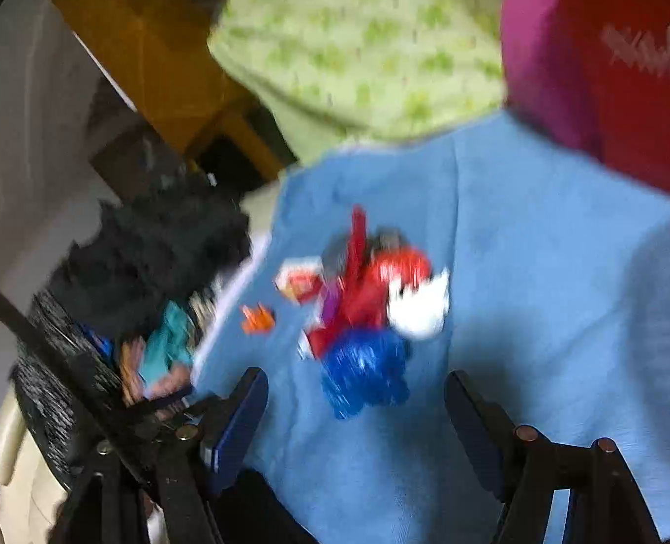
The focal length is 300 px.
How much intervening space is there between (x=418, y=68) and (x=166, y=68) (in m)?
0.93

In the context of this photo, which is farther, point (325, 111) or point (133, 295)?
point (325, 111)

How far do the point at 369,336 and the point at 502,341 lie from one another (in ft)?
0.36

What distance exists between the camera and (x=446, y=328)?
0.26 m

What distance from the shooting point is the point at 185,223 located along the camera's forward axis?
0.79 metres

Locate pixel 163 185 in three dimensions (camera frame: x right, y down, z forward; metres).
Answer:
(-0.697, -0.358, 1.049)

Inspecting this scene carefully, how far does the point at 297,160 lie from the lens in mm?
1205

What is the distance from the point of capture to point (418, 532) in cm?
14.6

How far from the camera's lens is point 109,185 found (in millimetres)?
3261

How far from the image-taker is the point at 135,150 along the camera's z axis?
354.3 cm

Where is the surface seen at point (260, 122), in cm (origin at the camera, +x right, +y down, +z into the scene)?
(-30.2, -60.1, 108.2)

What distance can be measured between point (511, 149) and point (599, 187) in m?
0.20

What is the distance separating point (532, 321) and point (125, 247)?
1.05 m

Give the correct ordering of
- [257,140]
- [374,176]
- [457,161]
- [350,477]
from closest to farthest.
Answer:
[350,477]
[457,161]
[374,176]
[257,140]

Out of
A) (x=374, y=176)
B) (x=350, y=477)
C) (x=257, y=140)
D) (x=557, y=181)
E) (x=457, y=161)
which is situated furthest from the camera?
(x=257, y=140)

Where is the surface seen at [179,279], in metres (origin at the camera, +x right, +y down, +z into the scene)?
(-0.414, 0.015, 0.729)

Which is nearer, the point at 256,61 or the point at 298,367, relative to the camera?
the point at 298,367

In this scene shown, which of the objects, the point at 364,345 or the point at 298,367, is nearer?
the point at 364,345

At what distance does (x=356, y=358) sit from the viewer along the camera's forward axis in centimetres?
23.3

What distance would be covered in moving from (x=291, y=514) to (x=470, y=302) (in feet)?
0.87

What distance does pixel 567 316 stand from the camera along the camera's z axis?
0.19m

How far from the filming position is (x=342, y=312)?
0.875 feet

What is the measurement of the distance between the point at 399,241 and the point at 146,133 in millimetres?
4917
